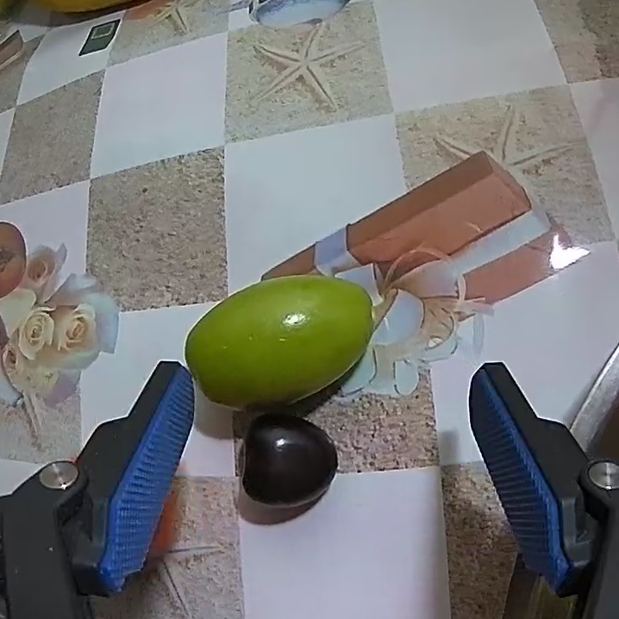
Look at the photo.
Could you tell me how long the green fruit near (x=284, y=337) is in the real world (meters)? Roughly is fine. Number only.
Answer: 0.05
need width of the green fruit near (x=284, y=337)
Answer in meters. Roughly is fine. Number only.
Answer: 0.04
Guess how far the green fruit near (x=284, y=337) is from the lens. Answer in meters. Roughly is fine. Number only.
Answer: 0.14
